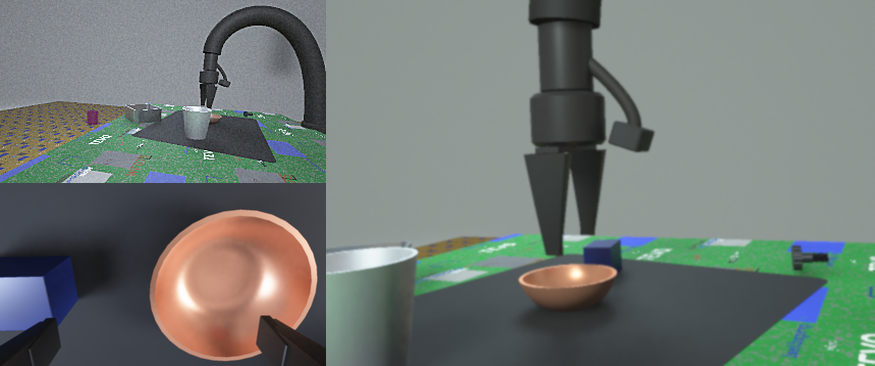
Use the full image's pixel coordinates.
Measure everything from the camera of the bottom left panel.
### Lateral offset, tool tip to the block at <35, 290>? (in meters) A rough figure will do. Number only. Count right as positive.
-0.07

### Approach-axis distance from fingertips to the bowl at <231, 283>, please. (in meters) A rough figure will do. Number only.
0.05

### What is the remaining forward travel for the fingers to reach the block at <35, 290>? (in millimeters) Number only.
15

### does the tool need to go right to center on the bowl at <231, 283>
Yes.

